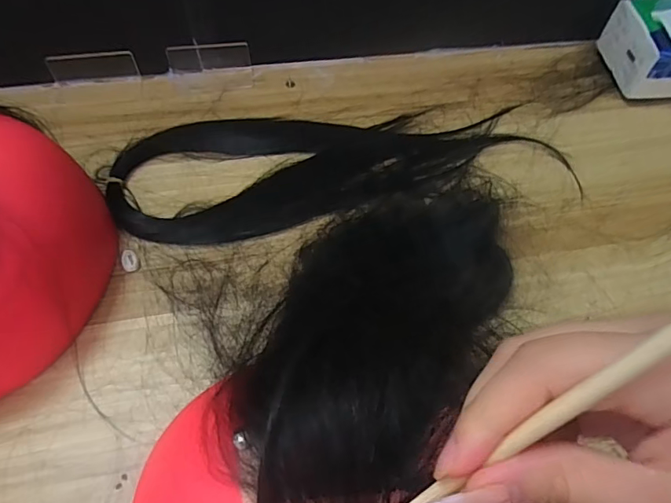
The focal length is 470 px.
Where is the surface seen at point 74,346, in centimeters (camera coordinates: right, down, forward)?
(-17.9, 6.5, 32.6)

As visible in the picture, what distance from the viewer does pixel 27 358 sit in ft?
0.995

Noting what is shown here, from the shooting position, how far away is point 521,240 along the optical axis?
36.8 cm

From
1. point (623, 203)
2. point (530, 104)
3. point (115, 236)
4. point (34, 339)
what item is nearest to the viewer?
point (34, 339)

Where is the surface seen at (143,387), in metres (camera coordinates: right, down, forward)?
(-0.129, 0.092, 0.319)

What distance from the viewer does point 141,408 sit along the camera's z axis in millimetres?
312

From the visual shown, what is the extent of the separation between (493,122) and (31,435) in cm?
45.5

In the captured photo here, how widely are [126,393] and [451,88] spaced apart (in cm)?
40.3

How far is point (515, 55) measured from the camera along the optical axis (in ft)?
1.700

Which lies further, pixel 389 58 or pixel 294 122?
pixel 389 58

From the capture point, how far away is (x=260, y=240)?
378mm

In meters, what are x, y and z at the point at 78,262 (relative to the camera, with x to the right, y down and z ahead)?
(-0.171, 0.008, 0.316)

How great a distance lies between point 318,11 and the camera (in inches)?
27.53

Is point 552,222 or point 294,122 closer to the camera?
point 552,222

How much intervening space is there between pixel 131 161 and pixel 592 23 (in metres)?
0.504

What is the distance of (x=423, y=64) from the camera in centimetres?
50.7

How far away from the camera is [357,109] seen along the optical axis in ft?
1.521

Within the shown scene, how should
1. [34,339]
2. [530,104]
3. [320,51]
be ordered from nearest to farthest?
1. [34,339]
2. [530,104]
3. [320,51]

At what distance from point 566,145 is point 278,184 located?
274mm

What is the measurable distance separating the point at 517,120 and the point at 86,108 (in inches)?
16.55

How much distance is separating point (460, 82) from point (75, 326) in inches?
16.24

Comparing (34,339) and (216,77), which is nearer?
(34,339)

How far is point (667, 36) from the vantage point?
43.8 centimetres
